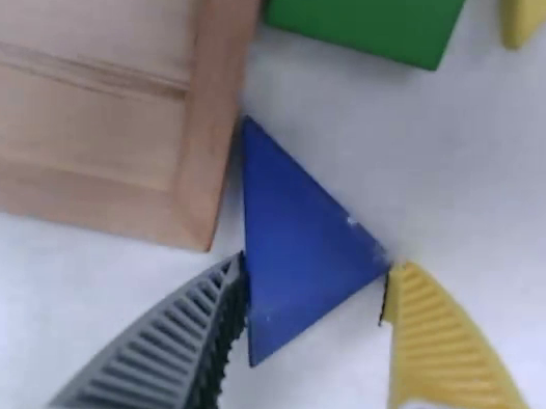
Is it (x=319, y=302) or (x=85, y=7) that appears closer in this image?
(x=85, y=7)

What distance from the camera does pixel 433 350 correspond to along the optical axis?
3.67 inches

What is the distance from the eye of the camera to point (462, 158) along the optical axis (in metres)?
0.107

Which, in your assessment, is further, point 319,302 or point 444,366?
point 319,302

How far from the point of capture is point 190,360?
89 millimetres

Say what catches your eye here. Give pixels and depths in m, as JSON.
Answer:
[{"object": "blue triangle", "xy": [295, 229], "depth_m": 0.111}, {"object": "tray", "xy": [221, 94], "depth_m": 0.101}]

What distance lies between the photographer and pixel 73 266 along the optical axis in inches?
4.82

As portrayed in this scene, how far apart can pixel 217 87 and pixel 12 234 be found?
65 millimetres

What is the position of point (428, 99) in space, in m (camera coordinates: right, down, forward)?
(0.034, -0.023, 0.102)

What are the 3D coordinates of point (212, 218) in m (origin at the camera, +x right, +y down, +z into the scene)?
(-0.015, 0.003, 0.114)

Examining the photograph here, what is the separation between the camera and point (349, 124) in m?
0.104

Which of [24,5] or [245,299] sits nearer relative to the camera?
[24,5]

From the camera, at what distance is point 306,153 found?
0.108 m

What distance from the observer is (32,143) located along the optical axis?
4.31 inches

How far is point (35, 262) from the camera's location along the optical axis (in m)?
0.122

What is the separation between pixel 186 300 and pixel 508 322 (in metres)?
0.086

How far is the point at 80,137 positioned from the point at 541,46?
4.03 inches

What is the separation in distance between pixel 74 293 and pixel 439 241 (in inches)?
3.77
